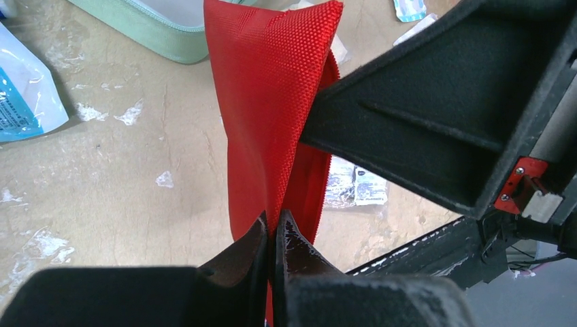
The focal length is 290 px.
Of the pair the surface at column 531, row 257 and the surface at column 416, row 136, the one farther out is the surface at column 531, row 257.
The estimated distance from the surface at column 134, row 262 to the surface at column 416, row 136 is 28.9cm.
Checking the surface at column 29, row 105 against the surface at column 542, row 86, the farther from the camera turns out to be the surface at column 29, row 105.
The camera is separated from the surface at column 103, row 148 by 27.1cm.
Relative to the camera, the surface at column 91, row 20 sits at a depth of 26.2cm.
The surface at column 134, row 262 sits 28.5cm from the camera.
